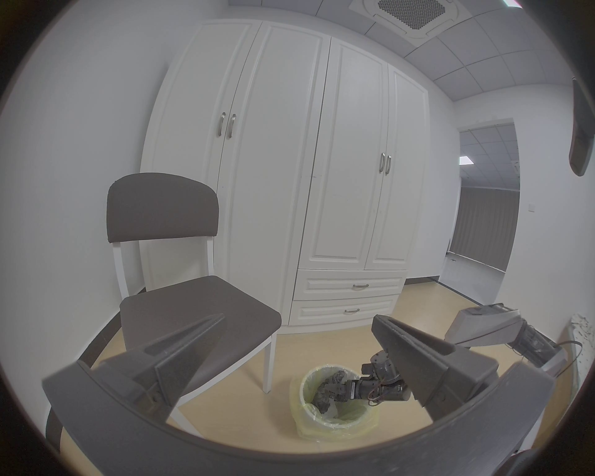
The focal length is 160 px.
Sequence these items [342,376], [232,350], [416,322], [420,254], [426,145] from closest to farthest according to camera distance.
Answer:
[232,350] → [342,376] → [426,145] → [416,322] → [420,254]

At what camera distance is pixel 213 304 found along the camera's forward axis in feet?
1.388

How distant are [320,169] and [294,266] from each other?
0.474 m

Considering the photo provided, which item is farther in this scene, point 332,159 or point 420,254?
point 420,254

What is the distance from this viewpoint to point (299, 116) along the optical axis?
614mm

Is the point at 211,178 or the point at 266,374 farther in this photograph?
the point at 211,178

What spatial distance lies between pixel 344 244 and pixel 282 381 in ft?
2.393

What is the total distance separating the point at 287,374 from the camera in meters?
0.616

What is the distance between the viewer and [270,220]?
0.702 m

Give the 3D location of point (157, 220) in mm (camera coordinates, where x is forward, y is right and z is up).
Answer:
(392, -425, 57)

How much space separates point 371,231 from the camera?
0.835 m

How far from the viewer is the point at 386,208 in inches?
32.42

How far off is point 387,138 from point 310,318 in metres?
1.114

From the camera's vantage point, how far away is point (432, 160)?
57.85 inches

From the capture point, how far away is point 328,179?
71.5 centimetres

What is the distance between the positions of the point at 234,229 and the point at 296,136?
1.611ft

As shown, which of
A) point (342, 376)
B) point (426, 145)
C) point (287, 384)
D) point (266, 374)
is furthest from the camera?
point (426, 145)

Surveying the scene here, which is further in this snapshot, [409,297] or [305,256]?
[409,297]

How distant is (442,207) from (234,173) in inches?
96.58

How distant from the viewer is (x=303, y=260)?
2.566ft

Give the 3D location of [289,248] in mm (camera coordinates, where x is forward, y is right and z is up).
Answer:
(752, -37, -44)

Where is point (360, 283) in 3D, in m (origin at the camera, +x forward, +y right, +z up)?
(0.892, 0.373, -0.258)

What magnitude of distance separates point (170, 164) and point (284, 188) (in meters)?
0.518
